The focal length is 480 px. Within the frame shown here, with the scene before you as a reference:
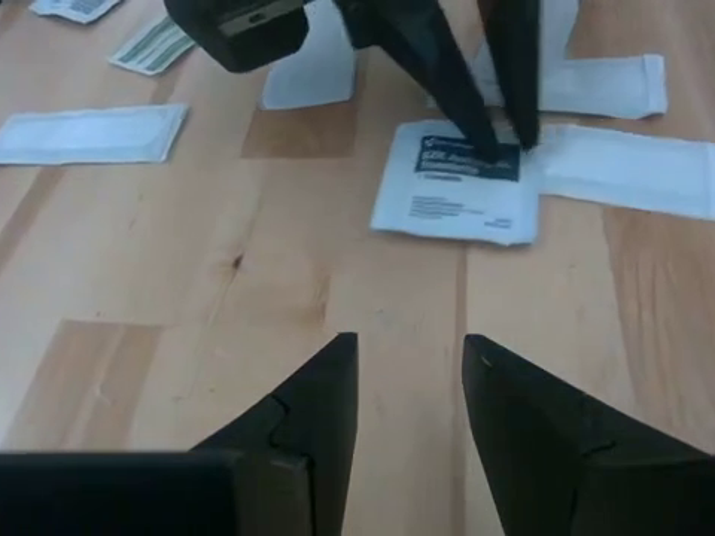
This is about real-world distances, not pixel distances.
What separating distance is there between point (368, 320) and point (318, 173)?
6.6 centimetres

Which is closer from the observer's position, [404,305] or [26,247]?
[404,305]

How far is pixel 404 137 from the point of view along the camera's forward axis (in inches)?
7.37

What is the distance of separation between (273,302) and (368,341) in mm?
34

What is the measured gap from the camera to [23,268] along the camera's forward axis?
177 millimetres

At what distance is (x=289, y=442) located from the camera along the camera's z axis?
6.1 centimetres

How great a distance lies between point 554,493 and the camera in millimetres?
65

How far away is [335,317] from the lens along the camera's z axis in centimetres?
14.9

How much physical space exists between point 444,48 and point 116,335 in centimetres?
14.5

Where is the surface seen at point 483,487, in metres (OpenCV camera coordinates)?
(0.031, 0.054, 0.117)

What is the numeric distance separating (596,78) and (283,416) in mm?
190

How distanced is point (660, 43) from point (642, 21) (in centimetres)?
1.7

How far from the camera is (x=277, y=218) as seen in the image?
174 mm

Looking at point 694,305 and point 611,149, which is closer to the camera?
point 694,305

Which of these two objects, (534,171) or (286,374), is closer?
(286,374)

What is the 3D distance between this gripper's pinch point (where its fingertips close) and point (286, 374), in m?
0.048

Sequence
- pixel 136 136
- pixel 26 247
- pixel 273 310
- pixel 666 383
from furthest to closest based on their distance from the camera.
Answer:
pixel 136 136 → pixel 26 247 → pixel 273 310 → pixel 666 383

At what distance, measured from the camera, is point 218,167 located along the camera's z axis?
0.193 m

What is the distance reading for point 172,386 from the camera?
0.144 meters

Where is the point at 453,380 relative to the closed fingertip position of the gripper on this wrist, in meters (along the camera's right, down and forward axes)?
(0.013, 0.012, 0.024)

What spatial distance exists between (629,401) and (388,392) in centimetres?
6.3

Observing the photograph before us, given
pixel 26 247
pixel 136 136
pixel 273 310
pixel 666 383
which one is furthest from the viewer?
pixel 136 136

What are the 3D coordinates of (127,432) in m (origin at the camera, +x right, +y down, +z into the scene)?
(-0.065, 0.046, 0.138)

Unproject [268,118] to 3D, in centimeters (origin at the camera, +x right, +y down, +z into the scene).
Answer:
(-3.7, -6.3, 20.6)

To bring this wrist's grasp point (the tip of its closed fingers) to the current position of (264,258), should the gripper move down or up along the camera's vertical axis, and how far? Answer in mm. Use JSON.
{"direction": "up", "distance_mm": 22}

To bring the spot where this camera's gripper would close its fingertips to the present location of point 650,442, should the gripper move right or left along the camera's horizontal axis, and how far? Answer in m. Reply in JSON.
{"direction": "right", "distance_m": 0.024}

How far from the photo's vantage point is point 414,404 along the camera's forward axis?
13.1cm
